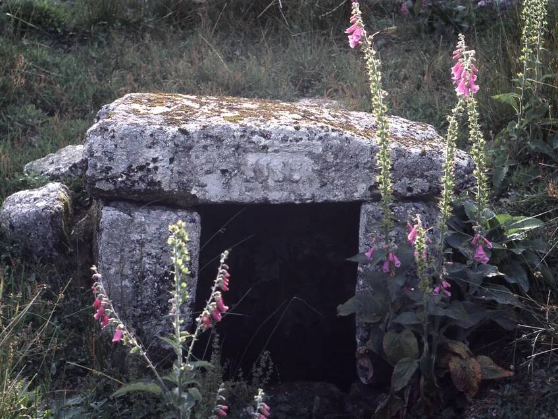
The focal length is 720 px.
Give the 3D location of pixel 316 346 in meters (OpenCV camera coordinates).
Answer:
(0.22, 0.80, 4.17)

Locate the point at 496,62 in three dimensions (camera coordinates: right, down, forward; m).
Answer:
(1.68, -1.14, 5.53)

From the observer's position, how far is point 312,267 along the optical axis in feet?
13.9

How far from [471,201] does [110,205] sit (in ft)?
6.10

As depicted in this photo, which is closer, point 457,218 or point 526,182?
point 457,218

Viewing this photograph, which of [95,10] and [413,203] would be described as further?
[95,10]

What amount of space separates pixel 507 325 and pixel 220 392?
1.34 meters

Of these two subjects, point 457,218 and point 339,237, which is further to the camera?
point 339,237

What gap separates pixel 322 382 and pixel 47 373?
1424mm

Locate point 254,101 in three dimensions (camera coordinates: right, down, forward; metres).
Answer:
(-0.14, -0.62, 4.16)

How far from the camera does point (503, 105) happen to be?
505cm

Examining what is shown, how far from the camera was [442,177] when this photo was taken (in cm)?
316

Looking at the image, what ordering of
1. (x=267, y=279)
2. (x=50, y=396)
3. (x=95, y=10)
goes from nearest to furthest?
(x=50, y=396), (x=267, y=279), (x=95, y=10)

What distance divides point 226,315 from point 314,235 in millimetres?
689

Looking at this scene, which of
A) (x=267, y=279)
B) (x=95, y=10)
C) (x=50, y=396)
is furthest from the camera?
(x=95, y=10)

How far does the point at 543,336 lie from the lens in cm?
321

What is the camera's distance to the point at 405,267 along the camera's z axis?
3.33 metres

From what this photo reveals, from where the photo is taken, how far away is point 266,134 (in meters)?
3.59

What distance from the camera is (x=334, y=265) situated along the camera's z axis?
4223 mm

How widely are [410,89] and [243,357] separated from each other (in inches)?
109

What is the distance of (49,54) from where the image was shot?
6204mm

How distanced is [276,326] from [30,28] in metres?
4.07

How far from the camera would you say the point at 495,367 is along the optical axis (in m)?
3.16
